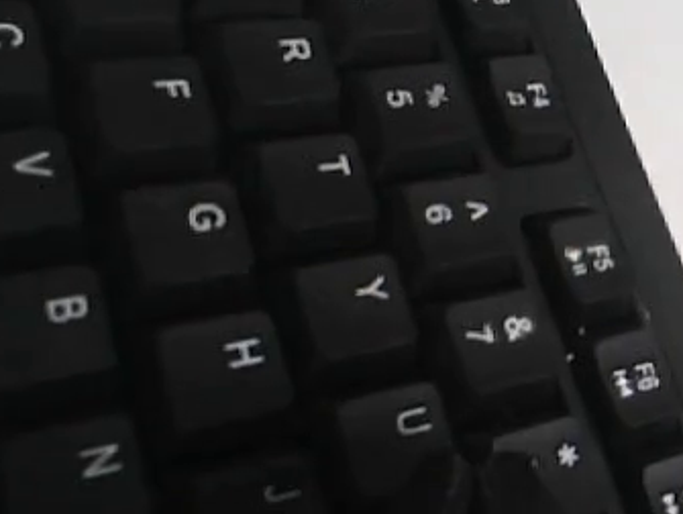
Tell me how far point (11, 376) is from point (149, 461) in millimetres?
18

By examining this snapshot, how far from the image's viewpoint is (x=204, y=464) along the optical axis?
12.1cm

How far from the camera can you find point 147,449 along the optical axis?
0.121 meters

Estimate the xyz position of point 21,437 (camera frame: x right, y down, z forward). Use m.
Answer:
(-0.035, 0.020, 0.116)

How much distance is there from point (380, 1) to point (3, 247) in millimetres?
67

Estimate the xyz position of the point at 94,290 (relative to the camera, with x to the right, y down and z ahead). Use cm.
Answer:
(-2.9, 0.4, 12.6)

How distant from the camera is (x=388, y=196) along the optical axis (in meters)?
0.144

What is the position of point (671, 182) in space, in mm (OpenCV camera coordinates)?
(64, -15, 192)

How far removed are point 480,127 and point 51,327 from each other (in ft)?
0.229

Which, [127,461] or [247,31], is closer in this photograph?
[127,461]

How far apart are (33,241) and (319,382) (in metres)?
0.038

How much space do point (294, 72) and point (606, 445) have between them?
6.9cm

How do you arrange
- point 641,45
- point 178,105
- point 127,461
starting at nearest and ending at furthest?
point 127,461 < point 178,105 < point 641,45

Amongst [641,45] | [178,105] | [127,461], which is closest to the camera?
[127,461]

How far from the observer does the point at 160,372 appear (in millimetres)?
123

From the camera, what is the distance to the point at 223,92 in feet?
0.468

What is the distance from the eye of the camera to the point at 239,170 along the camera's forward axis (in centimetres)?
14.0

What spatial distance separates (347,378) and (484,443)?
2.0 centimetres

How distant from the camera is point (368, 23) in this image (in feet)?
0.502

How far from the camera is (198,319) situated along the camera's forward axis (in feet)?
0.422

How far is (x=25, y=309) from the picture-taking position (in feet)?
0.401

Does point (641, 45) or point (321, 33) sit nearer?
point (321, 33)
